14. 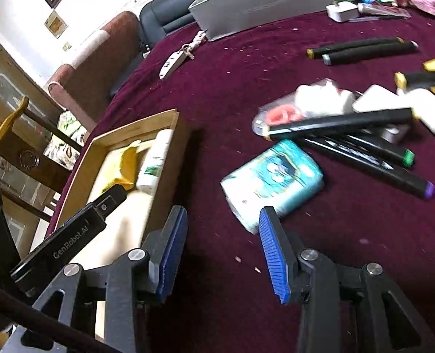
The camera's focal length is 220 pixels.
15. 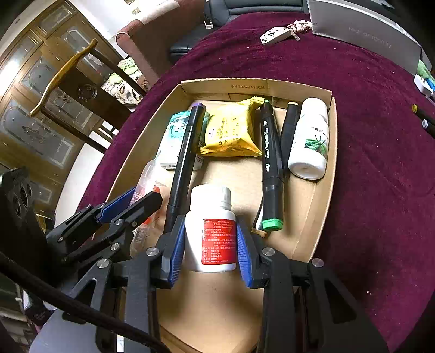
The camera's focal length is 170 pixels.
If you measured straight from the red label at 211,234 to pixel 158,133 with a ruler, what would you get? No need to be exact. 163 mm
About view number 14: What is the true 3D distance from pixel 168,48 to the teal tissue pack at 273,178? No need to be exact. 539 mm
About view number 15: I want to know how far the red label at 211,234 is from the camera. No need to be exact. 92 mm
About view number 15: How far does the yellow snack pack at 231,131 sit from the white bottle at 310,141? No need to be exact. 70 mm
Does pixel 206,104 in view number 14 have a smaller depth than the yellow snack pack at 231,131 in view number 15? no
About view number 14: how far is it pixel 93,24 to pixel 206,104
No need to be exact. 2166 mm
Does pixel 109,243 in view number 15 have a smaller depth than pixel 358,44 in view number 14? yes
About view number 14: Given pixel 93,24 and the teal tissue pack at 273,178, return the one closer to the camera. the teal tissue pack at 273,178
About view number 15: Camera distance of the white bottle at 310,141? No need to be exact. 113 mm
